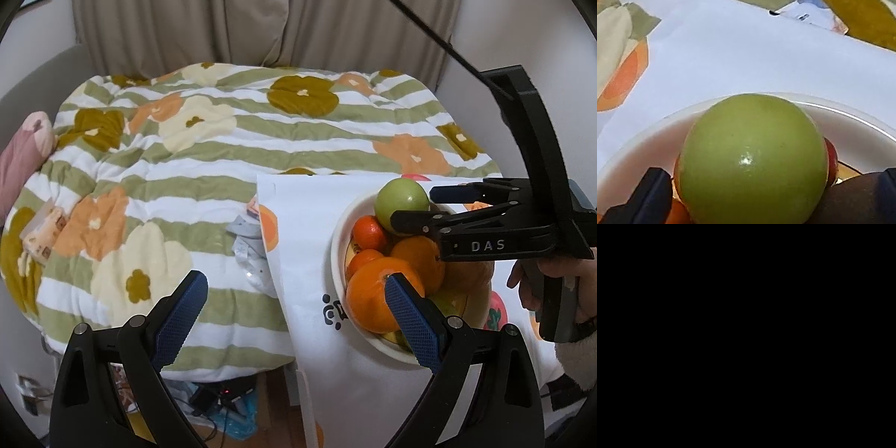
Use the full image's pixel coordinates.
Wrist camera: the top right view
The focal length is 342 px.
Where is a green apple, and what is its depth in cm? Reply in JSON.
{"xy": [751, 169], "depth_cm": 9.8}
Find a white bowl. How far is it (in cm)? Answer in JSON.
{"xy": [879, 138], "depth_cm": 14.6}
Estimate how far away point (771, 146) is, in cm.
10.1
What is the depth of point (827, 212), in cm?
12.6
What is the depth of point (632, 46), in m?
0.490
